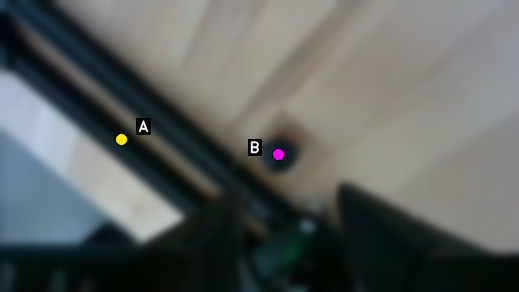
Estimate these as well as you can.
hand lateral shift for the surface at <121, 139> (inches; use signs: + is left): 4
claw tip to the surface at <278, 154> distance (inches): 2
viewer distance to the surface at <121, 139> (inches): 7
